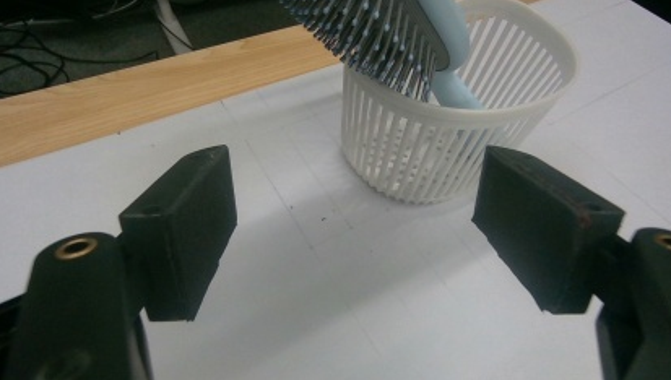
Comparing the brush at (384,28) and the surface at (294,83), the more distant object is the surface at (294,83).
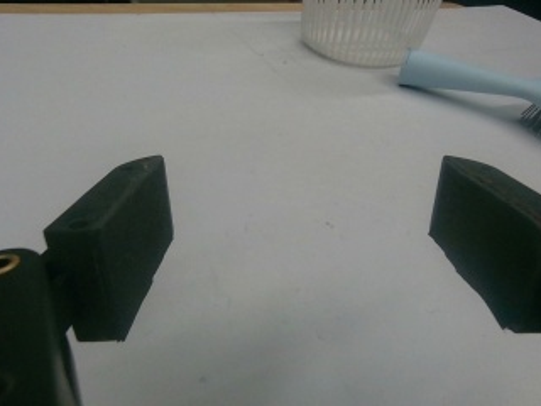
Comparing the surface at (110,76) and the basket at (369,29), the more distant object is the basket at (369,29).
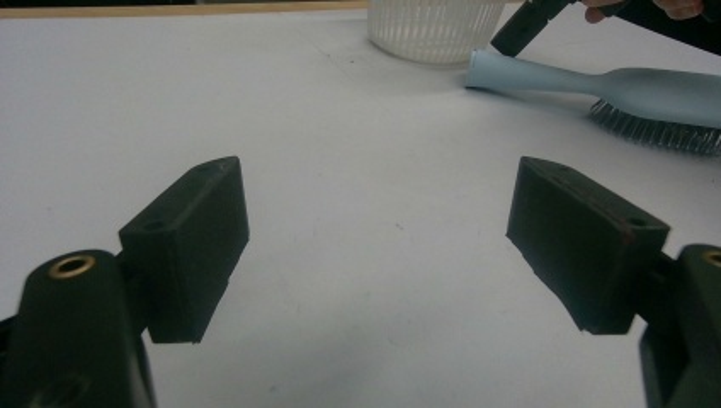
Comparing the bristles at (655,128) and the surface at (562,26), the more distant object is the surface at (562,26).
